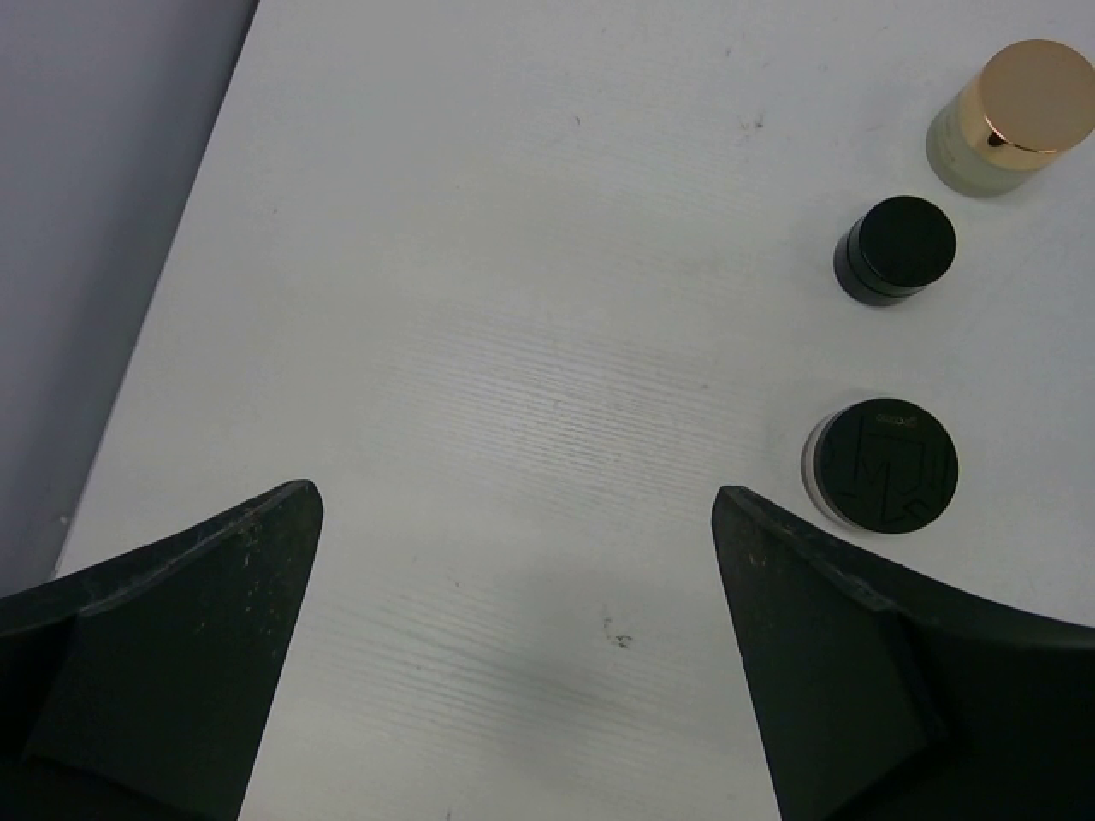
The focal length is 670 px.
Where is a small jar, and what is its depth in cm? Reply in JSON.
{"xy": [1023, 110], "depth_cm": 29.6}
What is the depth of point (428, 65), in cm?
36.1
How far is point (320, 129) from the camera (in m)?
0.360
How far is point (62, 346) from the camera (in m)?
0.338
